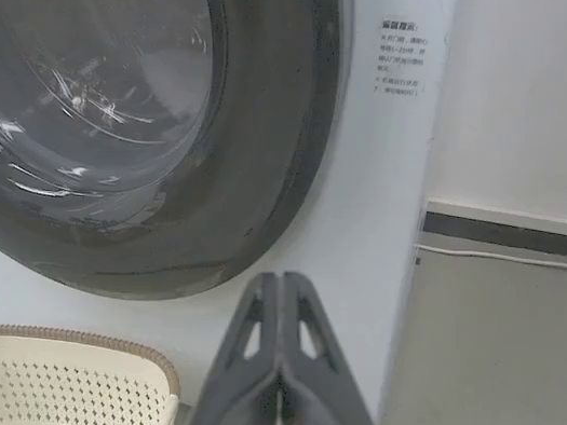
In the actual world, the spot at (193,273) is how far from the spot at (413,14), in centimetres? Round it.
25 centimetres
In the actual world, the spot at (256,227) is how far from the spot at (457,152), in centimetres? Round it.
64 centimetres
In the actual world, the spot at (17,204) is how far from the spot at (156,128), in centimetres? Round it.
15 centimetres
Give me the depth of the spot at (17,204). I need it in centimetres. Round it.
49 centimetres
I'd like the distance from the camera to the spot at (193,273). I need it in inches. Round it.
17 inches
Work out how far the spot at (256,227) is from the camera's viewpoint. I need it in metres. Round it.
0.39 metres
